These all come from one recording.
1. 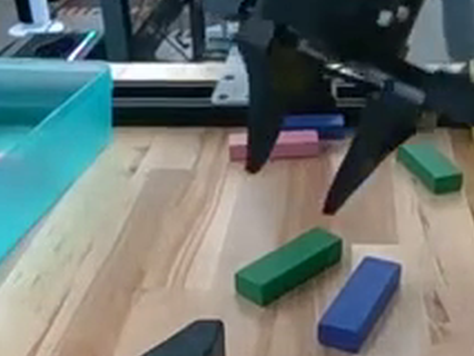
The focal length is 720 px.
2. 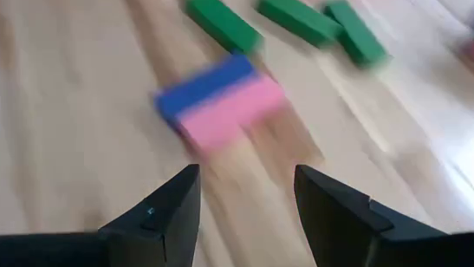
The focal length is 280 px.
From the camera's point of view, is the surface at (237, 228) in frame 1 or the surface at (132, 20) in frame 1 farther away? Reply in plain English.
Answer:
Checking the surface at (132, 20) in frame 1 against the surface at (237, 228) in frame 1, the farther from the camera turns out to be the surface at (132, 20) in frame 1.
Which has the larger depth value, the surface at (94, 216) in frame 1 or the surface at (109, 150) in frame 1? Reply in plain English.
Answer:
Given the surface at (94, 216) in frame 1 and the surface at (109, 150) in frame 1, the farther one from the lens is the surface at (109, 150) in frame 1.
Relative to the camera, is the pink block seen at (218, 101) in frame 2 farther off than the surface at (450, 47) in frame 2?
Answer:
No.
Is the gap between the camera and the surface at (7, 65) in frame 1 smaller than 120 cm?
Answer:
Yes.
